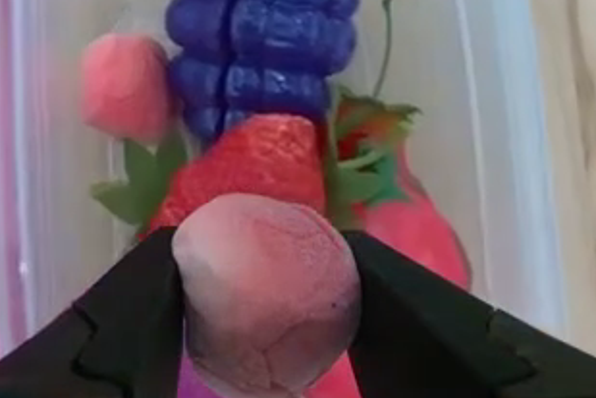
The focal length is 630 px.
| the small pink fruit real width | 2.3 centimeters |
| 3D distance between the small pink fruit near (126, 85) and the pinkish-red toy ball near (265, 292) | 8.8 centimeters |
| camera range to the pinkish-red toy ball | 8.5 centimeters |
